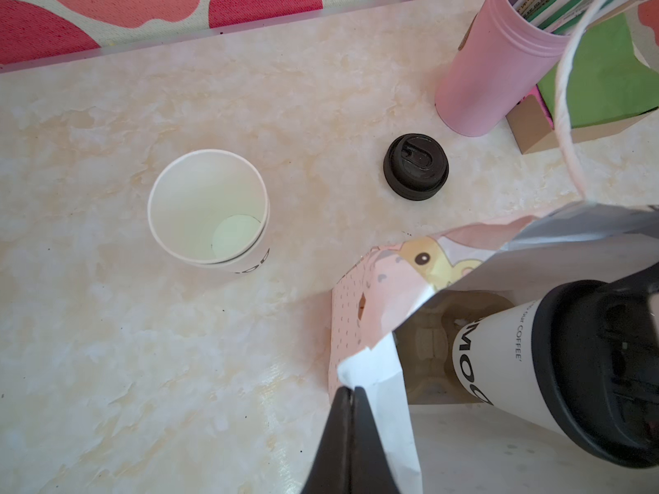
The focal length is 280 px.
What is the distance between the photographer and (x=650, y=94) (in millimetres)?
369

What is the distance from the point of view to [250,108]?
0.390 meters

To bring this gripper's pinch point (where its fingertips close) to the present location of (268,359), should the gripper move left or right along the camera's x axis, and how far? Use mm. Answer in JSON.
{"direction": "left", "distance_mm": 74}

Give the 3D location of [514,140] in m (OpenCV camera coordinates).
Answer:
(0.292, -0.158, 0.413)

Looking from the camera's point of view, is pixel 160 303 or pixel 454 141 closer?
pixel 160 303

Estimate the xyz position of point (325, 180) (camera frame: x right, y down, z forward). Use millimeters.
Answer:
(-5, -84, 372)

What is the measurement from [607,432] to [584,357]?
0.099 feet

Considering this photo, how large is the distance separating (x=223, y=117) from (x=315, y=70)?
0.151 metres

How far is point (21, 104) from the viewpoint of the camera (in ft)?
1.204

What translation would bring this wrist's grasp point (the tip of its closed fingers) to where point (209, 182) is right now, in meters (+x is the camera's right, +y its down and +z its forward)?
(-0.117, -0.104, 0.168)

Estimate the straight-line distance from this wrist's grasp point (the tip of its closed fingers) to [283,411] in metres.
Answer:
0.247

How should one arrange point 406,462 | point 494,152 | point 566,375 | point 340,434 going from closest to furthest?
point 340,434 < point 406,462 < point 566,375 < point 494,152

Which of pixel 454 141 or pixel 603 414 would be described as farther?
pixel 454 141

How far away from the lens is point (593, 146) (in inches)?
16.67

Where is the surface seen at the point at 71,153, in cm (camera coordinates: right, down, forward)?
(-30.9, -10.6, 35.7)

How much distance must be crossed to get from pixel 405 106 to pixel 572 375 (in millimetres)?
382

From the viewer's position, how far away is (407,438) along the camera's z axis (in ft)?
0.352

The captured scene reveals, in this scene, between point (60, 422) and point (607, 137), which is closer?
point (60, 422)

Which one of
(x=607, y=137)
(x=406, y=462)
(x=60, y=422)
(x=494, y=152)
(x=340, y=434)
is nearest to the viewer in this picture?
(x=340, y=434)

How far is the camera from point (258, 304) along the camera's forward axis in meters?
0.330

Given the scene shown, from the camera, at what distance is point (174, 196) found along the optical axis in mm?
241

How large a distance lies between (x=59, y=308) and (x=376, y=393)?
14.49 inches

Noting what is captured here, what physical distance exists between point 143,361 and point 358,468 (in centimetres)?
32.4

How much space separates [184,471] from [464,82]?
0.514 meters

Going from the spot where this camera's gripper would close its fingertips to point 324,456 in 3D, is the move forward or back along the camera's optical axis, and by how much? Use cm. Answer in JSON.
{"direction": "back", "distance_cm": 2.9}

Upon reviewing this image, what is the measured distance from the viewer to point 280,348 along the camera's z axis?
0.320 metres

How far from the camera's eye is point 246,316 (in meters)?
0.326
